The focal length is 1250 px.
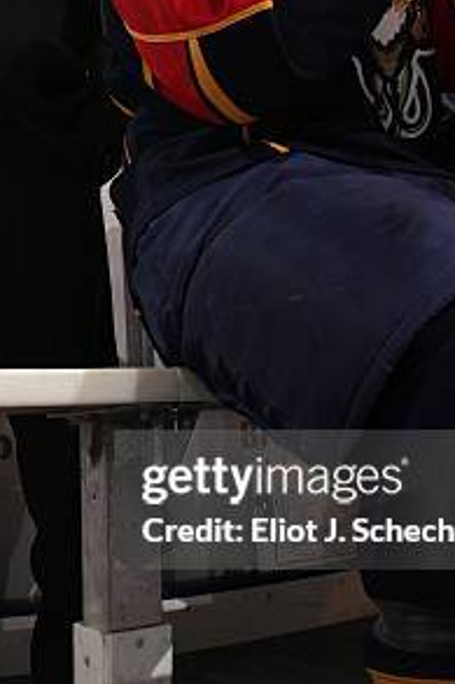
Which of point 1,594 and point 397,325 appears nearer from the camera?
point 397,325

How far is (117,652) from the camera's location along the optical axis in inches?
51.5

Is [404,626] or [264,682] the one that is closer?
[404,626]

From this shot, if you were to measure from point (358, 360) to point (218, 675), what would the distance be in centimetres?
122

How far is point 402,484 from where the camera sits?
38.2 inches

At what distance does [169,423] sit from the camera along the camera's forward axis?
1.41 meters

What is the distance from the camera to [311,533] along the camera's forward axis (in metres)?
1.34

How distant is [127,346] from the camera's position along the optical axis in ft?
6.88

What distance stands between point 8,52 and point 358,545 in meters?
1.15

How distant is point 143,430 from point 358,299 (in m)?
0.42

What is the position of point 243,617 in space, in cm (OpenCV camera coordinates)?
(3, 49, 227)

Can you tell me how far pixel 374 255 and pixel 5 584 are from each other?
133cm

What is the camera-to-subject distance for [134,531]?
4.30 feet

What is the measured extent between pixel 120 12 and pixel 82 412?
0.40m

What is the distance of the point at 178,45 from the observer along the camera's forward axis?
1.11 meters

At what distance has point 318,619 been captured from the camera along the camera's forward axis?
237 centimetres

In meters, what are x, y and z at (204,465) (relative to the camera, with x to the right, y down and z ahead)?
(-0.02, 0.12, 1.24)

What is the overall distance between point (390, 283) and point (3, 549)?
52.7 inches

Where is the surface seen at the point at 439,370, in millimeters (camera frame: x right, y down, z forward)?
(161, 21, 947)

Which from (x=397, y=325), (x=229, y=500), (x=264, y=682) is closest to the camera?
(x=397, y=325)

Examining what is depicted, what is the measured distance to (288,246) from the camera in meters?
1.04

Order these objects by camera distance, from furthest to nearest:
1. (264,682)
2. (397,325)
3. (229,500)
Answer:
(264,682) > (229,500) > (397,325)
